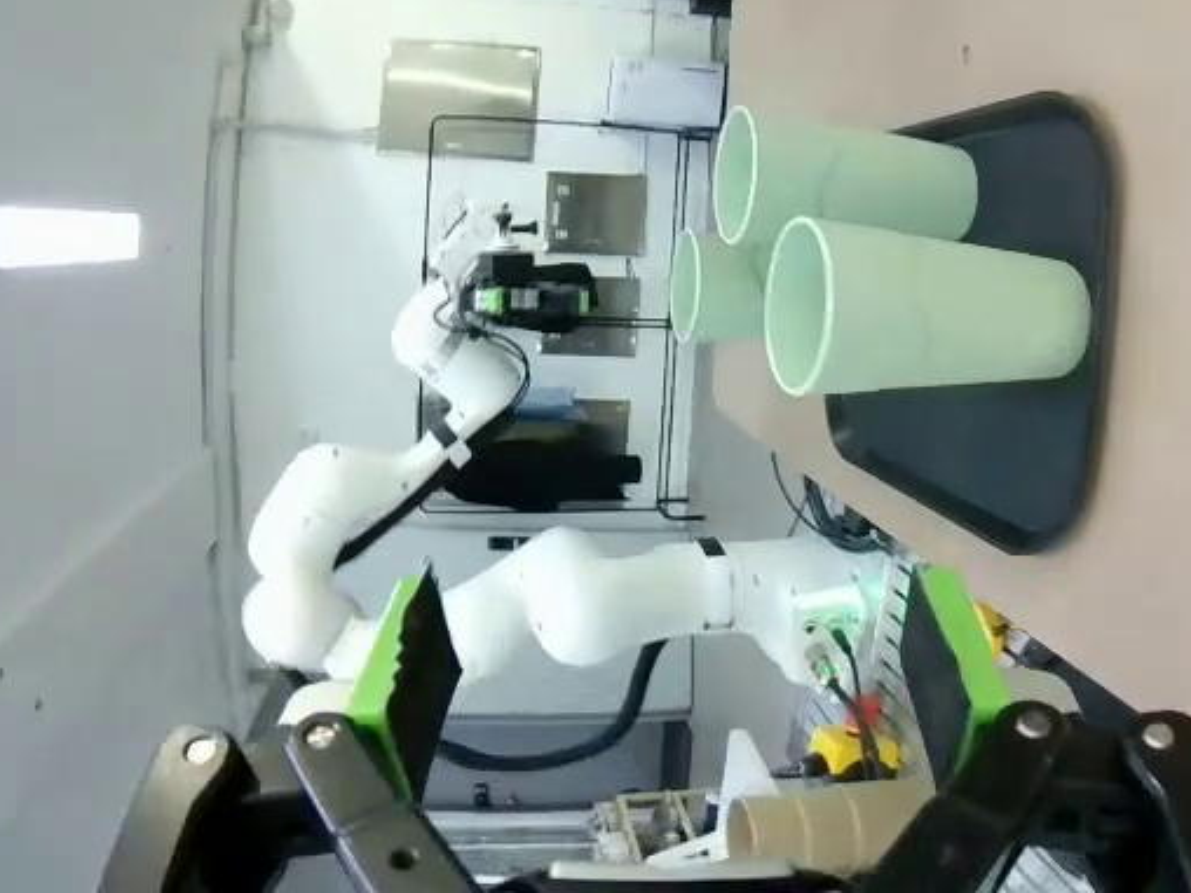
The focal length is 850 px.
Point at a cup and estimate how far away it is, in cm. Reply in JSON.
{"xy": [870, 308], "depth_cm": 37.2}
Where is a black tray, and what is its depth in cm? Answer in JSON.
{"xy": [999, 458], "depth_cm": 48.5}
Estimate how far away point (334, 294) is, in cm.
406.5
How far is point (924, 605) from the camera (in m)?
0.122
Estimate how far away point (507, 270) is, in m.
0.904
